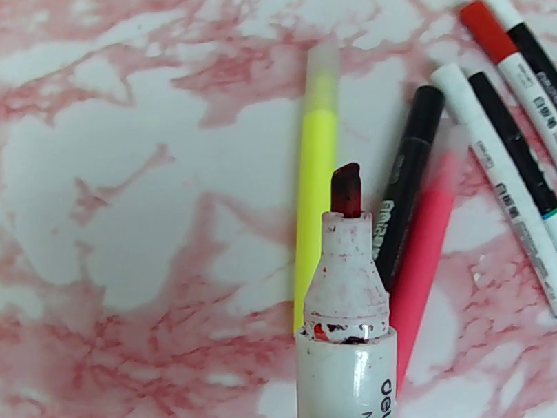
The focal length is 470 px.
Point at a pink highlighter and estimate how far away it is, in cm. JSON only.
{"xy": [411, 290], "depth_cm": 19.1}
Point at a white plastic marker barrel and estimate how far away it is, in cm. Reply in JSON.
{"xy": [347, 343], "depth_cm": 6.3}
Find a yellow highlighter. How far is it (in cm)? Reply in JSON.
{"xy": [322, 62], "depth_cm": 20.5}
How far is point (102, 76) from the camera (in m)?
0.185
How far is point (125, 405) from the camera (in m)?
0.162
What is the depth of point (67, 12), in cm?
18.5
